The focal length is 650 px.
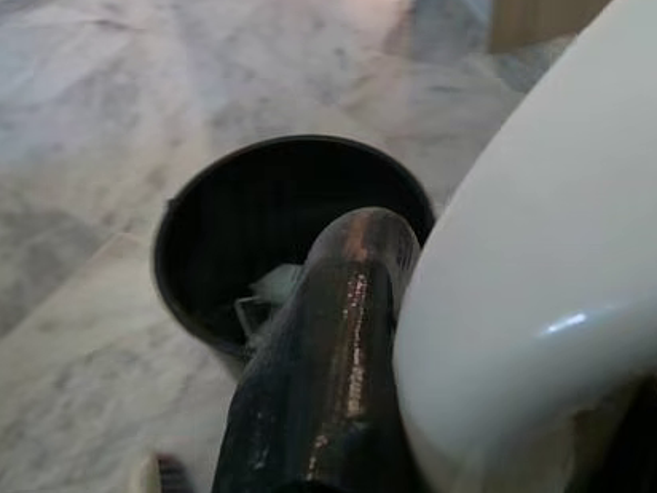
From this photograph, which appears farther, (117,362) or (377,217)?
(117,362)

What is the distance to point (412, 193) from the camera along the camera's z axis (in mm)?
685

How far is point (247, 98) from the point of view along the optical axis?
1.25 m

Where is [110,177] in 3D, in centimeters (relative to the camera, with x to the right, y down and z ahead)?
(-37.0, -11.9, 115.7)

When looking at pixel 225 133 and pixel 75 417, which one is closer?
pixel 75 417

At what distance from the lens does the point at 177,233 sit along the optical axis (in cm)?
70.9

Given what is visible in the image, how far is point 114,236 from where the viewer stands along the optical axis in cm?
106.8

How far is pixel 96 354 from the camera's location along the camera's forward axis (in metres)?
0.94

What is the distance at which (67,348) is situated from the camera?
0.95 m

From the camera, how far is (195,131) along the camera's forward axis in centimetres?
121.0

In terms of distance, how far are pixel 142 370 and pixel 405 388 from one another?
35.58 inches

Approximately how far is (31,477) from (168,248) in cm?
39.6

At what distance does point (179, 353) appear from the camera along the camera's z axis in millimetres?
925

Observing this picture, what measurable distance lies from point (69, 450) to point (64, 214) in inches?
16.20

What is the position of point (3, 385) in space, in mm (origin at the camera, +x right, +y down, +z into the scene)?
(-439, 189, 932)

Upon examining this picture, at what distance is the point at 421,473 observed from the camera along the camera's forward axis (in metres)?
0.06

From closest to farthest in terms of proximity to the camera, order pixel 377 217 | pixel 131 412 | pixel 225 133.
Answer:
1. pixel 377 217
2. pixel 131 412
3. pixel 225 133

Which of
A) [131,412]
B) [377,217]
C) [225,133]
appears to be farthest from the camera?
[225,133]

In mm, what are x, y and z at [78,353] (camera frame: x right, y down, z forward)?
(-345, 149, 944)

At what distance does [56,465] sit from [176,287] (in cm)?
34.9

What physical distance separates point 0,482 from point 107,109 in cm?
69.4

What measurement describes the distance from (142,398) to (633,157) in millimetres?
901
